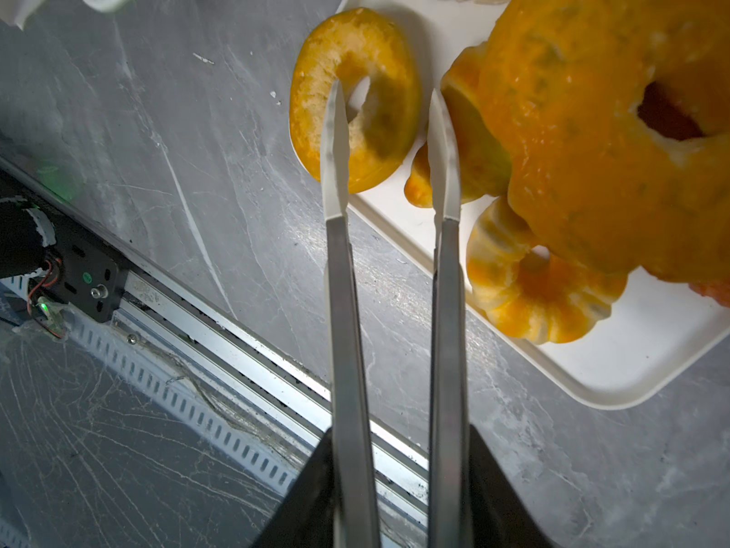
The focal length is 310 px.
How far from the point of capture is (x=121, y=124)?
284mm

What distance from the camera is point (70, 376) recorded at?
1.232ft

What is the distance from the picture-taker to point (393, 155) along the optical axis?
0.597 ft

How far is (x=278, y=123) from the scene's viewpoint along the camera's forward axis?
0.239m

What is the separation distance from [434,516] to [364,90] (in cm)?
21.9

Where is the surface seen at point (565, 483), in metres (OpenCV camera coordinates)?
(0.161, 0.157, 0.234)

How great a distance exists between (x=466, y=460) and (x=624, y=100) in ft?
0.415

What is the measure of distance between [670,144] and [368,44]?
15.2 cm

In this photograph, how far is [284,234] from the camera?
0.853 ft

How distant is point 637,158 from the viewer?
0.332 ft

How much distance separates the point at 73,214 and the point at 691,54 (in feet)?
1.494

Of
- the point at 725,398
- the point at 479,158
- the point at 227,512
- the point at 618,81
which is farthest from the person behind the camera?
the point at 227,512

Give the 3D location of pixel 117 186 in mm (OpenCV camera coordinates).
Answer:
(-220, -74, 302)

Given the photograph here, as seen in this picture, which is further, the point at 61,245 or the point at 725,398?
the point at 61,245

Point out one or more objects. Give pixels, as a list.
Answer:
- plain ring [310,109]
- ribbed ring [543,294]

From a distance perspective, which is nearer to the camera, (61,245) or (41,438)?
(61,245)

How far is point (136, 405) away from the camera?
1.165 feet

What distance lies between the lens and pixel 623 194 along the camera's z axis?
104 millimetres
